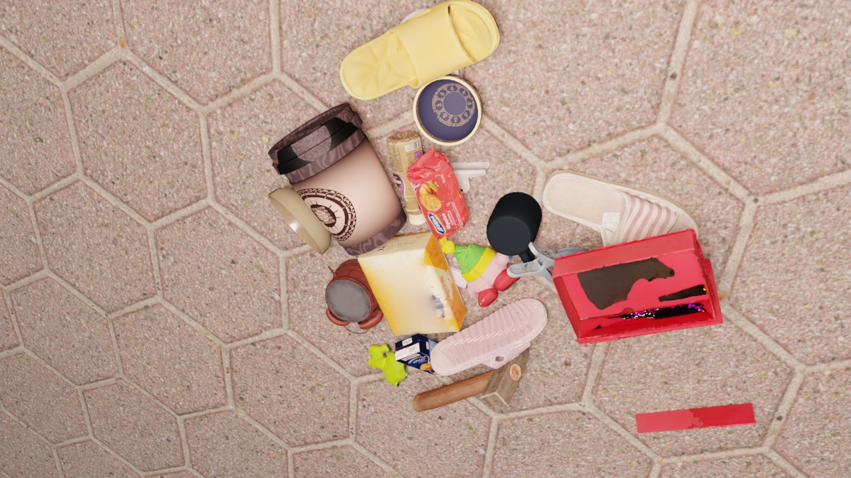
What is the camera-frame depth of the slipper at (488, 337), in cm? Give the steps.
Edge pixels: (434, 372), (546, 310)
Physical size across the view ≈ 23.9 cm
Apparent size = √((546 − 434)² + (372 − 310)²) = 128 px
Focal length ≈ 610 px
Distance from the camera = focal length × physical size ÷ apparent size = 610 × 23.9 ÷ 128 = 113.9 cm
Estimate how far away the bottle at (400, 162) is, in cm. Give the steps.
Edge pixels: (402, 131), (418, 225)
Physical size across the view ≈ 16.9 cm
Apparent size = √((418 − 402)² + (225 − 131)²) = 95 px
Distance from the camera = focal length × physical size ÷ apparent size = 610 × 16.9 ÷ 95 = 108.5 cm
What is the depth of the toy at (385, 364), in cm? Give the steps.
Edge pixels: (370, 346), (404, 379)
Physical size across the view ≈ 10.1 cm
Apparent size = √((404 − 370)² + (379 − 346)²) = 47 px
Distance from the camera = focal length × physical size ÷ apparent size = 610 × 10.1 ÷ 47 = 131.1 cm
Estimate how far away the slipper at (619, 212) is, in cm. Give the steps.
Edge pixels: (543, 191), (697, 232)
Physical size across the view ≈ 26.2 cm
Apparent size = √((697 − 543)² + (232 − 191)²) = 159 px
Distance from the camera = focal length × physical size ÷ apparent size = 610 × 26.2 ÷ 159 = 100.5 cm
